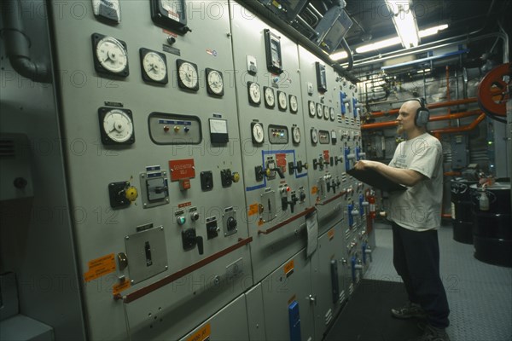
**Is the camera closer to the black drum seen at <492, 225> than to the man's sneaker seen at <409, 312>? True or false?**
False

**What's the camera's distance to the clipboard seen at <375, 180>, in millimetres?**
The camera is 2343 mm from the clipboard seen at <375, 180>.

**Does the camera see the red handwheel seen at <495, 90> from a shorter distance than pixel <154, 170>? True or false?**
False

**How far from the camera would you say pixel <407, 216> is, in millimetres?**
2302 mm.

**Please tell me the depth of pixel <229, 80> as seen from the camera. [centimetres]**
It's roughly 173.9 cm from the lens.

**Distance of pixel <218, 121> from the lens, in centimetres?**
About 166.4 cm from the camera.

